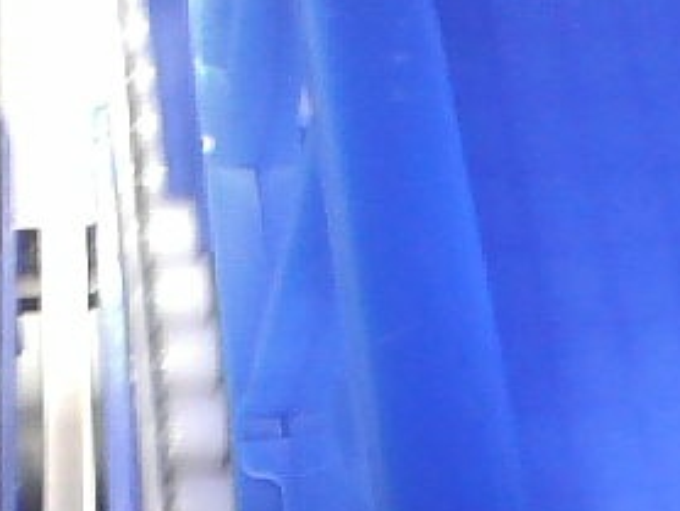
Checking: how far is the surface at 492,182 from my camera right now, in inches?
13.1in
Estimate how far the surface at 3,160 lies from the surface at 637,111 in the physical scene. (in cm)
26.8cm
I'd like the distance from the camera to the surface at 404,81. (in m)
0.143m
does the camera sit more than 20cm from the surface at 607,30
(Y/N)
Y
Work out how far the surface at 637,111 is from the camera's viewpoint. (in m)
0.337m
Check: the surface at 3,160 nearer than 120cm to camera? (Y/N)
Y
